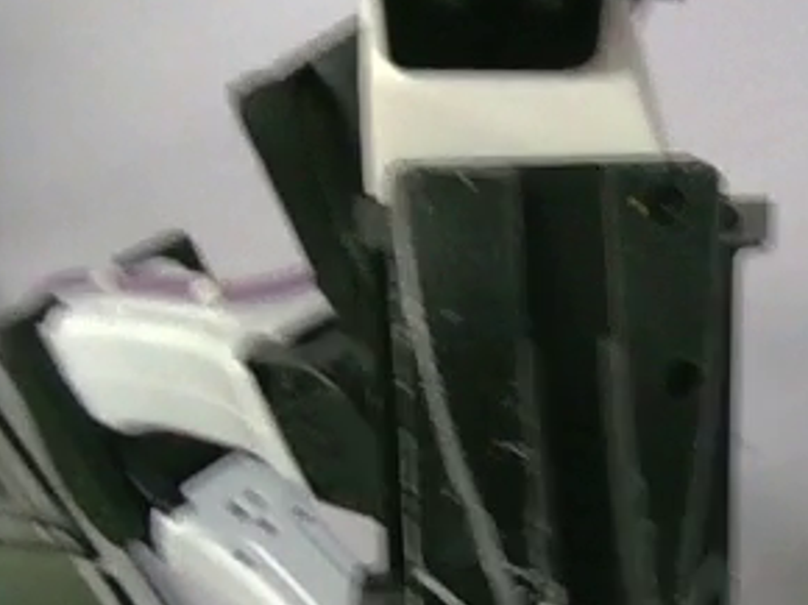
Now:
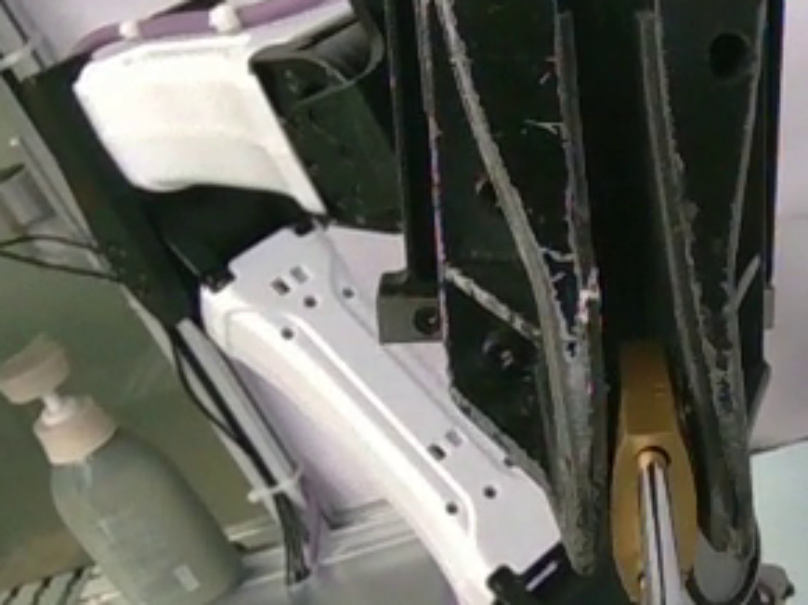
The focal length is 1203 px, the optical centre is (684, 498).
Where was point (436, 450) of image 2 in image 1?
out of view
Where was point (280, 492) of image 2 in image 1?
out of view
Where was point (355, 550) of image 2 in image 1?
out of view
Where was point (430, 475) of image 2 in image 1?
out of view
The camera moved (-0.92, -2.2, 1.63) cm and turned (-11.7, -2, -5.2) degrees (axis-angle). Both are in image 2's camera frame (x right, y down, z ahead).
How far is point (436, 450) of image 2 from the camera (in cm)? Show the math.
Same point in image 1: out of view, so can't triangulate
Estimated depth ≈ 53.1 cm
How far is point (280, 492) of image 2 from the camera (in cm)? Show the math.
Same point in image 1: out of view, so can't triangulate
Estimated depth ≈ 86.8 cm
